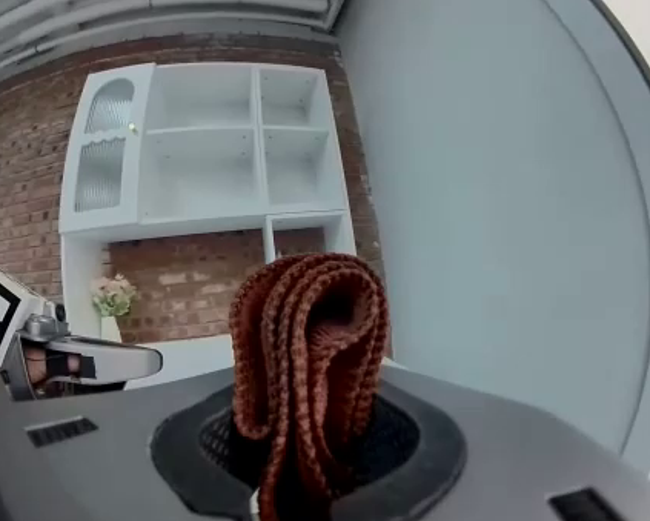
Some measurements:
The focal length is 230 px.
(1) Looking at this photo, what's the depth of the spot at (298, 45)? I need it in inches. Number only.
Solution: 45.6
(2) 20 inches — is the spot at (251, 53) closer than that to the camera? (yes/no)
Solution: no
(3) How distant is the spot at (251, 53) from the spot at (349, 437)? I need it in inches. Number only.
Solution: 66.6
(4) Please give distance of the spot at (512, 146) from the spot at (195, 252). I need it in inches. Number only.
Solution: 47.1
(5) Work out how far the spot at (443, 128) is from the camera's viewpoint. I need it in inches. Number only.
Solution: 28.0
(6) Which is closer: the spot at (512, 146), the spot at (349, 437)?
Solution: spot at (349, 437)
